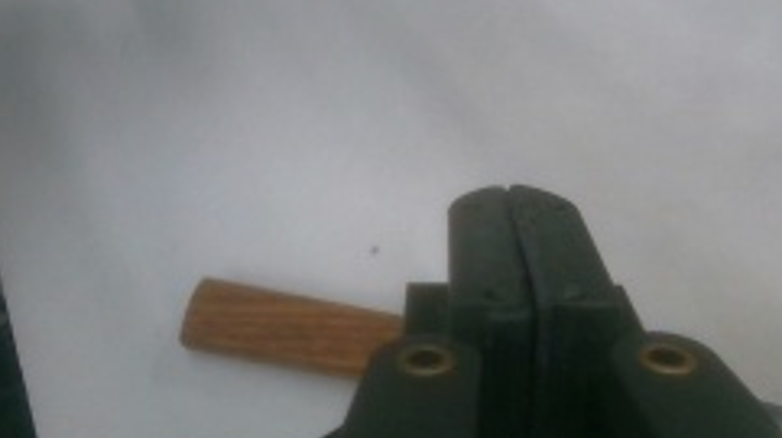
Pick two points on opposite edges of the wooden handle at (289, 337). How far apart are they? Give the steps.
Real size ≈ 1.5 cm
Edge pixels: (284, 364), (297, 297)
Size in the image = √((297 - 284)² + (364 - 297)²) = 68 px
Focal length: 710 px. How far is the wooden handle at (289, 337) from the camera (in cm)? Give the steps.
Distance from the camera = focal length × real size / size in the image = 710 × 1.5 / 68 = 15.7 cm
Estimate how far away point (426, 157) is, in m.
0.176
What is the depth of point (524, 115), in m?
0.176
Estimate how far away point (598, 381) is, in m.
0.072
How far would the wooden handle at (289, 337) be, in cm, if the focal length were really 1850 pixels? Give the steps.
Distance from the camera = focal length × real size / size in the image = 1850 × 1.5 / 68 = 40.8 cm
